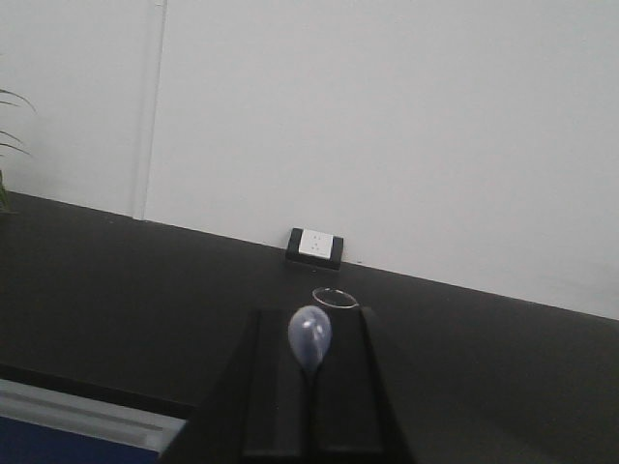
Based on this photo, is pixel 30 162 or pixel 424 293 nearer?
pixel 424 293

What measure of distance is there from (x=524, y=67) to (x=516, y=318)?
59.0 cm

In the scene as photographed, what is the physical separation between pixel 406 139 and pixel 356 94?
0.169 metres

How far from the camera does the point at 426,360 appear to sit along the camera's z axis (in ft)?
2.746

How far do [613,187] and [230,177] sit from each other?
0.952 meters

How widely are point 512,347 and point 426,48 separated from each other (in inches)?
27.49

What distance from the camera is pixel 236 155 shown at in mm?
1246

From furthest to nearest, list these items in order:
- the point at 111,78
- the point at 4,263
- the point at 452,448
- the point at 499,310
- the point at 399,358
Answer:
the point at 111,78
the point at 499,310
the point at 4,263
the point at 399,358
the point at 452,448

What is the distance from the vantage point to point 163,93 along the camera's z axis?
1227 millimetres

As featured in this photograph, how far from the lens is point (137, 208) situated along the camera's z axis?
51.28 inches

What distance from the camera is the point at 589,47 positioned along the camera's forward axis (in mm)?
1107

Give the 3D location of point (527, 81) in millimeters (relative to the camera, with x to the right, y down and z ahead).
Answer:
(516, -321, 1136)

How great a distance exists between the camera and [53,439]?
2.257 feet

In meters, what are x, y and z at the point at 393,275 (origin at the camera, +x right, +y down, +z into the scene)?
(0.220, 0.152, 1.249)

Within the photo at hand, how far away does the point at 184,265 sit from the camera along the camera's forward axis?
1.043 meters

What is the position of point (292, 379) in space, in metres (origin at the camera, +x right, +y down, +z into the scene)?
(-0.003, 0.031, 0.092)

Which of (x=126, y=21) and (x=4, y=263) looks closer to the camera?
(x=4, y=263)

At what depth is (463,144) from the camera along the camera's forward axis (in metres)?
1.182

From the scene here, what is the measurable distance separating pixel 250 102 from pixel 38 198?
648mm

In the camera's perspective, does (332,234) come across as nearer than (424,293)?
No

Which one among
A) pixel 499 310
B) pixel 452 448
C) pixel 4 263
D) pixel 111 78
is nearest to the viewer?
pixel 452 448

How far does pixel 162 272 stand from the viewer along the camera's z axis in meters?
0.984

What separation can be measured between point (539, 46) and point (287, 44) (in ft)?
1.932
